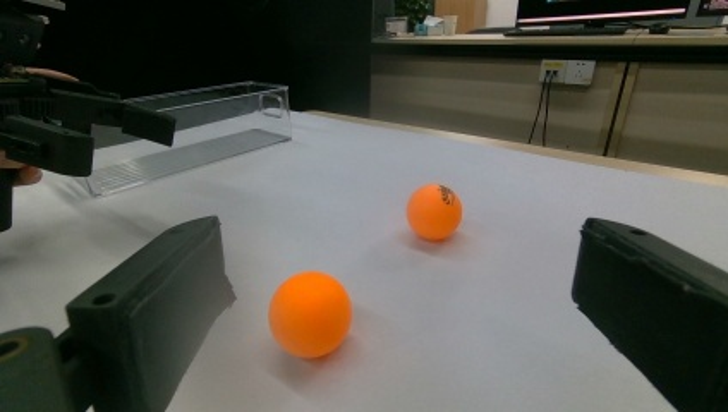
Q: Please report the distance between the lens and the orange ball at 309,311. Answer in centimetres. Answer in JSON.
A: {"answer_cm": 16.2}
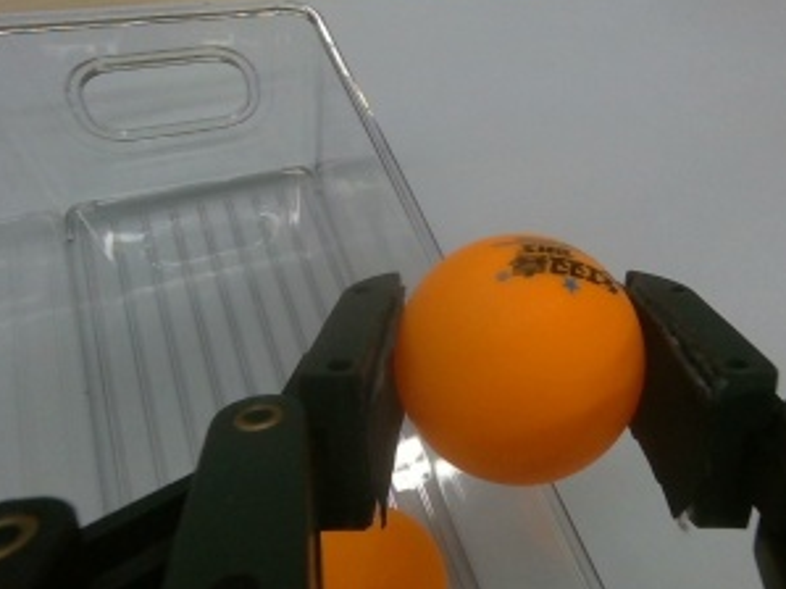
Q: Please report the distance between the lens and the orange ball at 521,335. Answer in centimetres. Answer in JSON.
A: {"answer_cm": 6.7}
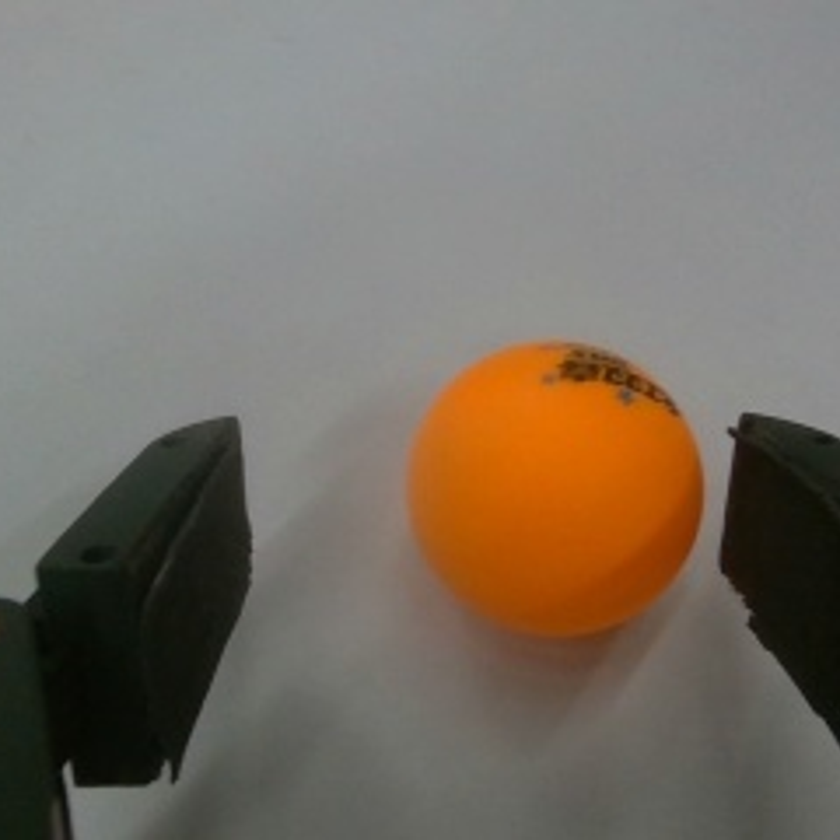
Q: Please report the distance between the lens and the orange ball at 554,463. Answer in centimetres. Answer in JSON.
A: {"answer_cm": 8.9}
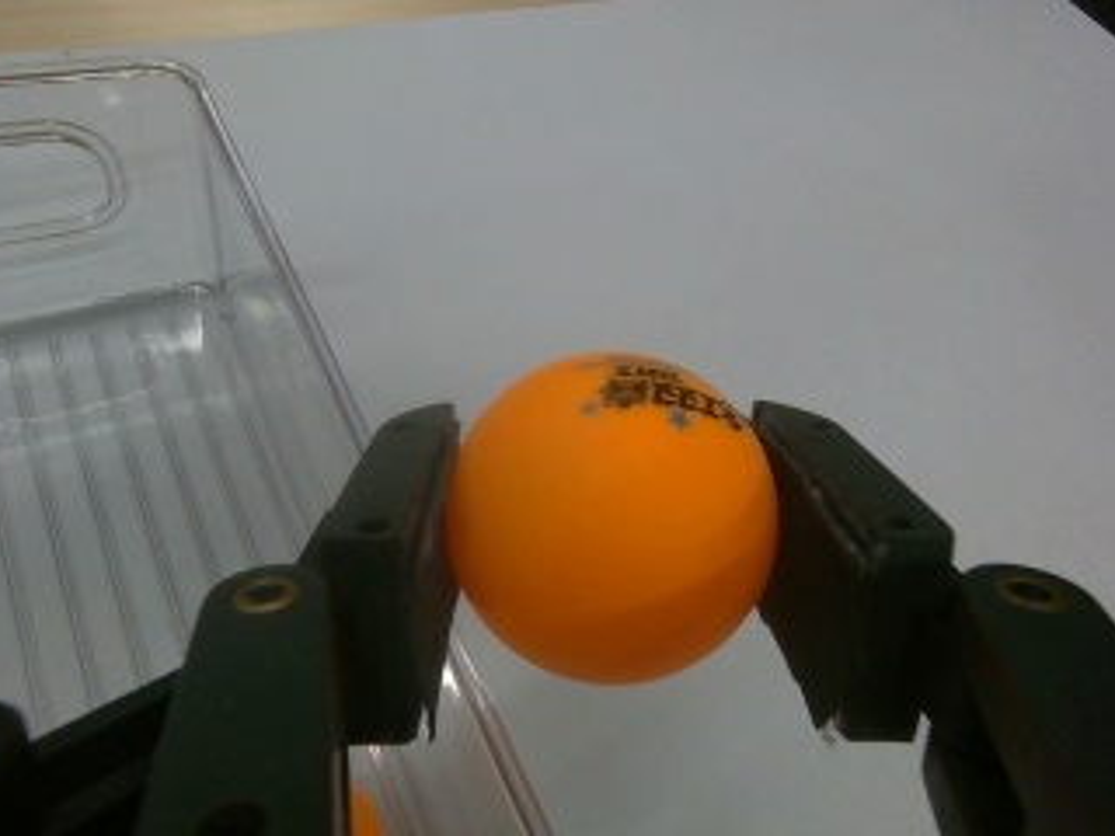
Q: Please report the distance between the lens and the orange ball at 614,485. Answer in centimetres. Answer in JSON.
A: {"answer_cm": 6.8}
